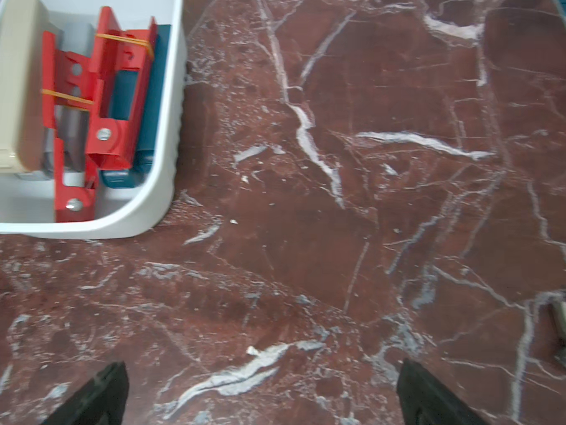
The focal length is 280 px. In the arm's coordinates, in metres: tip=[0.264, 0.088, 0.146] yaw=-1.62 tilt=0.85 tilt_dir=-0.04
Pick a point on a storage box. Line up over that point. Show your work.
Storage box: pixel (145, 216)
Going straight down, the gripper lands at: (264, 356)
Gap right in the picture ≈ -0.090 m
Gap up in the picture ≈ 0.091 m
Picture right, in the arm's axes = (cos(yaw), sin(yaw)) = (cos(-1.62), sin(-1.62)) = (-0.049, -0.999)
Picture up, in the arm's axes = (-sin(yaw), cos(yaw)) = (0.999, -0.049)
Move = gap right × picture right + gap up × picture up = -0.090 × (-0.049, -0.999) + 0.091 × (0.999, -0.049) = (0.095, 0.085) m
New position = tip + move = (0.264, 0.088) + (0.095, 0.085) = (0.359, 0.173) m
Distance to move = √(0.095² + 0.085²) = 0.127 m
Lined up already (within 0.02 m)? 0.127 ≥ 0.02, so no
